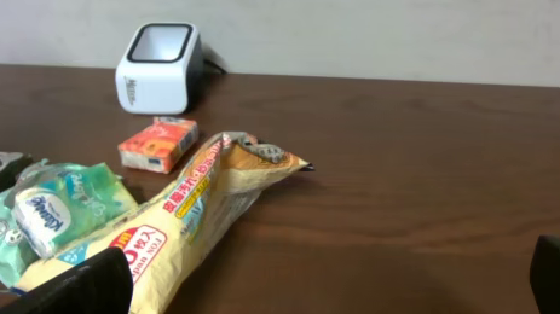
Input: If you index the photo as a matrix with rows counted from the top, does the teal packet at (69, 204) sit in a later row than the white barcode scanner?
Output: yes
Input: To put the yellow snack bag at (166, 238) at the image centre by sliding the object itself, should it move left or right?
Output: right
